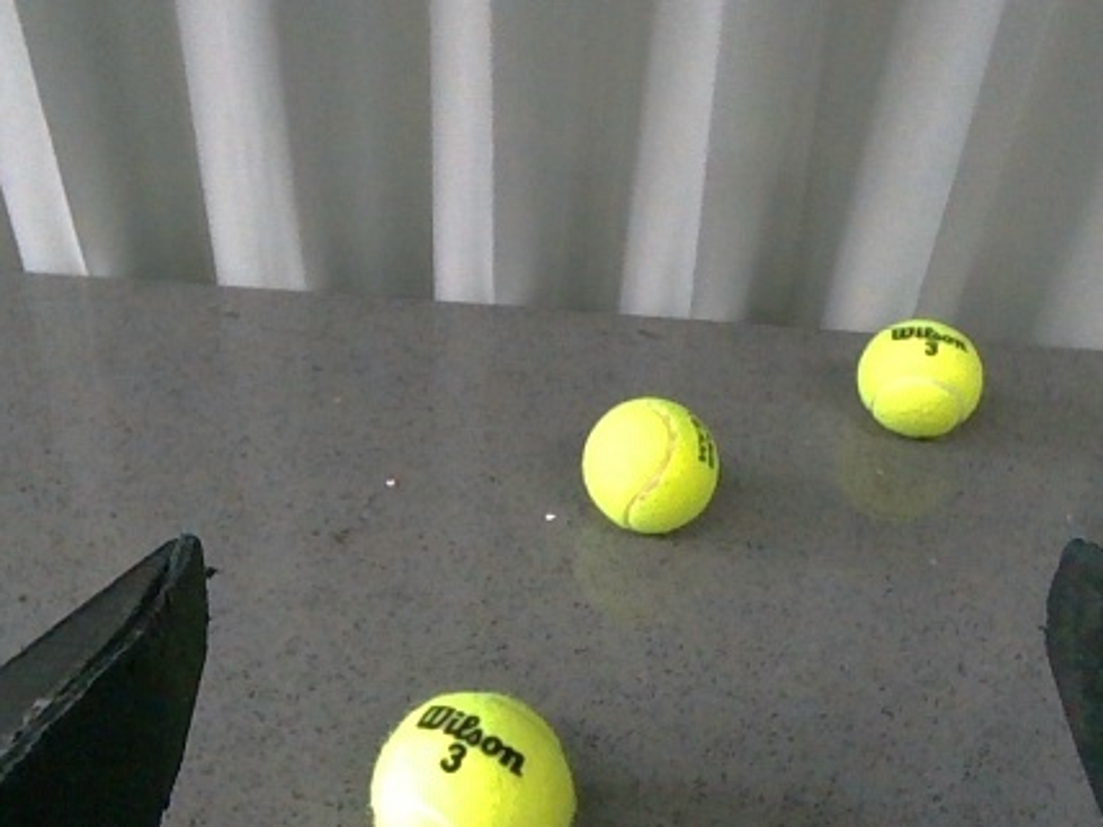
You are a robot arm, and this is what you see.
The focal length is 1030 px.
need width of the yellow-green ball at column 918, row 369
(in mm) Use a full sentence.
The real width of the yellow-green ball at column 918, row 369 is roughly 68 mm.
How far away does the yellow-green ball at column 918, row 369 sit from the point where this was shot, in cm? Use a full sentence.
In camera coordinates, the yellow-green ball at column 918, row 369 has a depth of 58.2 cm.
